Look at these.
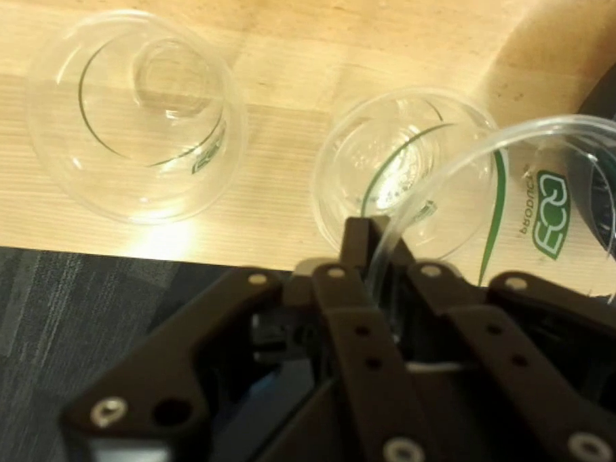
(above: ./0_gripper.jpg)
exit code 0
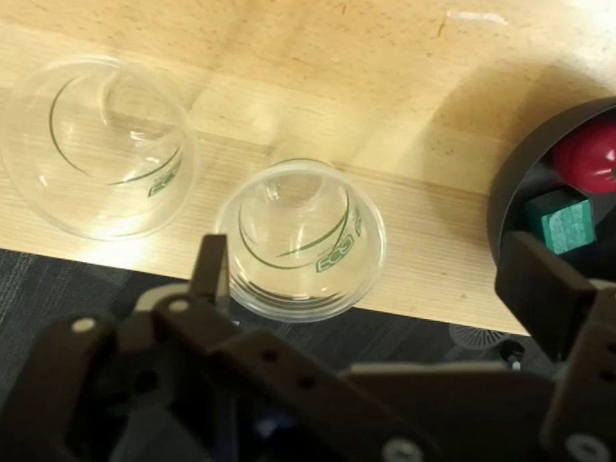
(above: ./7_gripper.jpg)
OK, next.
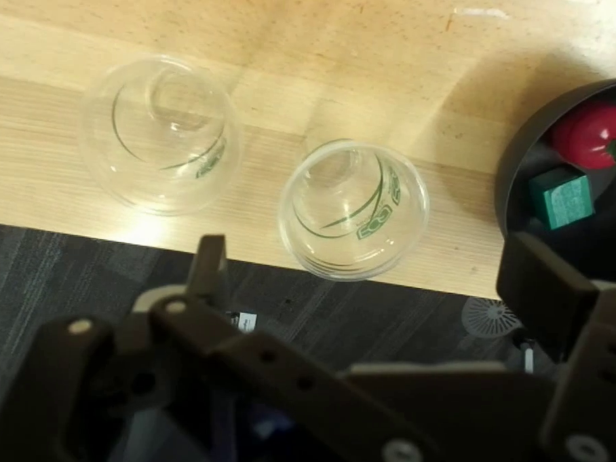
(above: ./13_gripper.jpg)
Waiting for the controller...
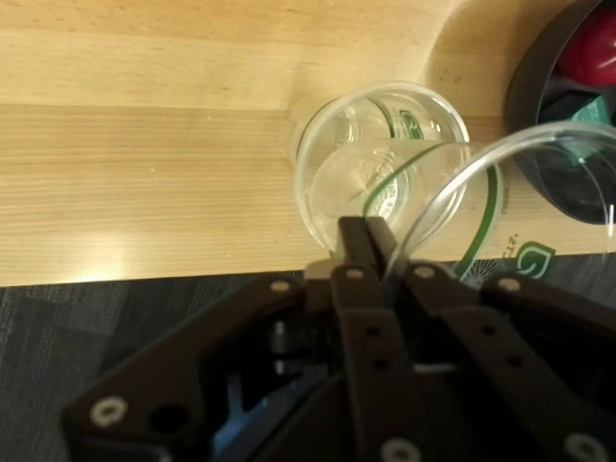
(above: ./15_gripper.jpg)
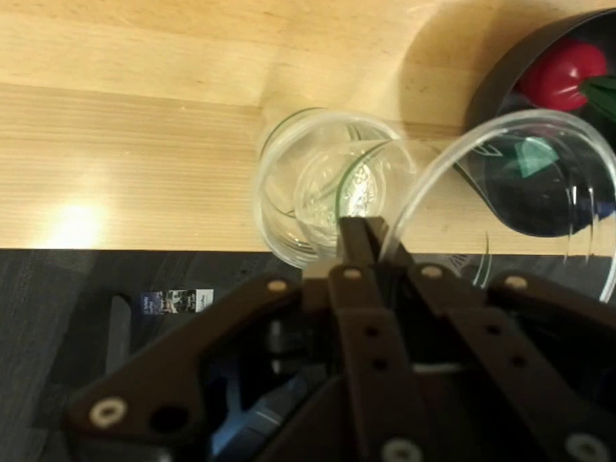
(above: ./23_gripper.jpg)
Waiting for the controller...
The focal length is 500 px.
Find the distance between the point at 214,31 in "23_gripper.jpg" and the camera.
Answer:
~32.6 centimeters
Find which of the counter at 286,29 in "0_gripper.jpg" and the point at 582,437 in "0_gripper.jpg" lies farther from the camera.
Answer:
the counter at 286,29 in "0_gripper.jpg"
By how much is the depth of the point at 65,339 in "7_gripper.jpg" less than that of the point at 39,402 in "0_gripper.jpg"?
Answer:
124.7 centimeters
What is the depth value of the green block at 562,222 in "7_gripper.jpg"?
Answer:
~36.8 centimeters
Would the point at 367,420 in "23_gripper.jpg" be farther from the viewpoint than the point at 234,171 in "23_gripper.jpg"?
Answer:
no
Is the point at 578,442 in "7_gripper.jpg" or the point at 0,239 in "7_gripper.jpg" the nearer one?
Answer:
the point at 578,442 in "7_gripper.jpg"
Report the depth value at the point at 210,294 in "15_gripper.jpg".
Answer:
~119.5 centimeters
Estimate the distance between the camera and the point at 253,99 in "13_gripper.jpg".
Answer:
~38.7 centimeters
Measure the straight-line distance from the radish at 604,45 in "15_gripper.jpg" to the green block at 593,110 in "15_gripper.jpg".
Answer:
~5.2 centimeters
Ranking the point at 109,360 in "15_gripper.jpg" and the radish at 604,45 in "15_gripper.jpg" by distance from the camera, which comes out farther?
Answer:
the point at 109,360 in "15_gripper.jpg"
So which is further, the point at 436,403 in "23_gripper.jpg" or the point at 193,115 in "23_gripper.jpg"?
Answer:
the point at 193,115 in "23_gripper.jpg"
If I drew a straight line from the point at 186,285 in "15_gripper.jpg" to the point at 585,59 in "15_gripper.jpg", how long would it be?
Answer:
~98.6 centimeters
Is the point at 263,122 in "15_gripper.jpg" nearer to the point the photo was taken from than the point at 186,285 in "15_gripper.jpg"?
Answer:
yes
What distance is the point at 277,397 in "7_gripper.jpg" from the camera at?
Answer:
~7.9 centimeters
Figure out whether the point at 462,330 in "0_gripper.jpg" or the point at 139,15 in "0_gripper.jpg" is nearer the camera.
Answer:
the point at 462,330 in "0_gripper.jpg"
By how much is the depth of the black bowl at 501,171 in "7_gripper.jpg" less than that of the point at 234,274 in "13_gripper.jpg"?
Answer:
94.7 centimeters
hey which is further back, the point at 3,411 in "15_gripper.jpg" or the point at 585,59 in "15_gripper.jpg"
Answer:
the point at 3,411 in "15_gripper.jpg"
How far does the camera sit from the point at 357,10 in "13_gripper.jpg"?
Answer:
~36.7 centimeters
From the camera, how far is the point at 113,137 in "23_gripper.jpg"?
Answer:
~34.2 centimeters
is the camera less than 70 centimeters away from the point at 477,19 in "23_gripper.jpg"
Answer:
yes
